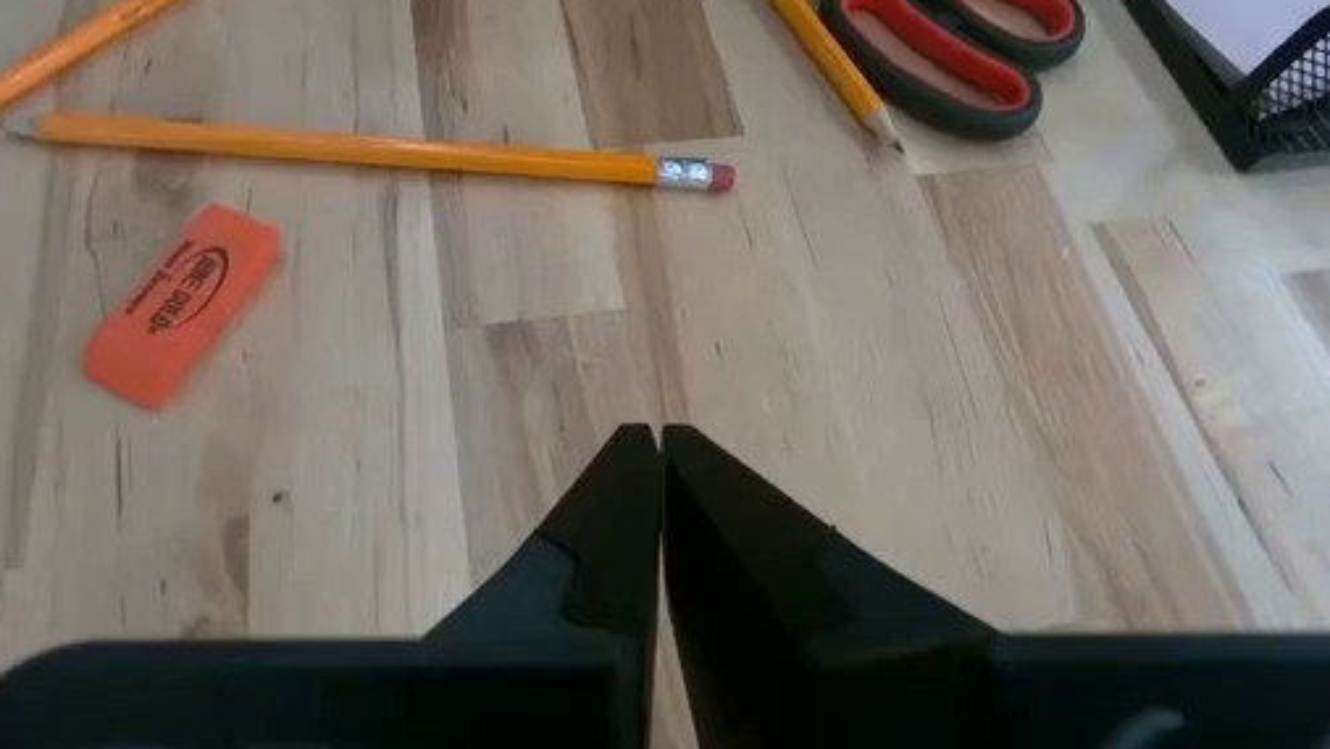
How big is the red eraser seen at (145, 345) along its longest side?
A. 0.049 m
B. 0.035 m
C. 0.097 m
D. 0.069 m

A

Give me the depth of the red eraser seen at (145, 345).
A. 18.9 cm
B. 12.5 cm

A

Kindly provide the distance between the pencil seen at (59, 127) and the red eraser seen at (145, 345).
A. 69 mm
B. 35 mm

A

